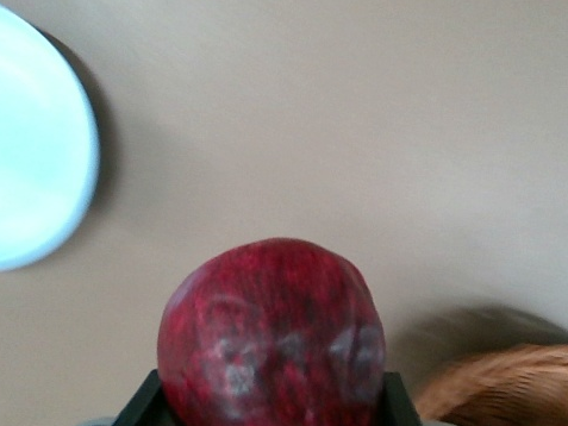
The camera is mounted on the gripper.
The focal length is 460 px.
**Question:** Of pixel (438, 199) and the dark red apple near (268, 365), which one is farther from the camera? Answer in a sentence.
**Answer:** My answer is pixel (438, 199).

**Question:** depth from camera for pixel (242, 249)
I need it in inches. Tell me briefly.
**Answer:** 5.4 inches from the camera.

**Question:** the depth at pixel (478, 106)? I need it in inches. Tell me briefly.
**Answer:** Approximately 13.8 inches.

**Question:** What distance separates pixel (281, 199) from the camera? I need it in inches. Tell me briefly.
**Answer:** 14.5 inches.

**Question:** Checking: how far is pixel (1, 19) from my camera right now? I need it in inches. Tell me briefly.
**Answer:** About 13.4 inches.

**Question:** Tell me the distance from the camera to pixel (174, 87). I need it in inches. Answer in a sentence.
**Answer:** That's 14.0 inches.

